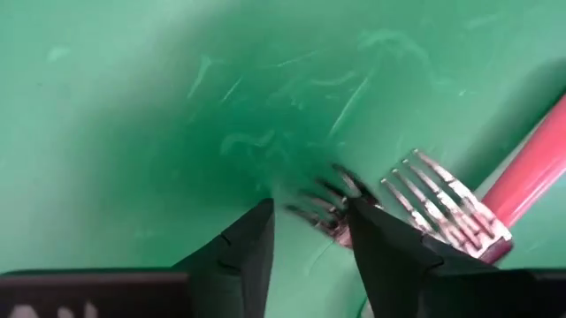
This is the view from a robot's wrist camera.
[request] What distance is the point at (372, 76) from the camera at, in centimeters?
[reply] About 10.0 centimeters.
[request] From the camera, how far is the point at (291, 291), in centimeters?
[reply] About 12.4 centimeters.
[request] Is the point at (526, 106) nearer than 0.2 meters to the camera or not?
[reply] Yes.
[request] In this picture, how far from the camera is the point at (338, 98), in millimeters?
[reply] About 100 millimeters.
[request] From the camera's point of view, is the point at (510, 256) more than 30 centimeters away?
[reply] No.
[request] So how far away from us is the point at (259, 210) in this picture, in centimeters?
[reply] About 9.2 centimeters.
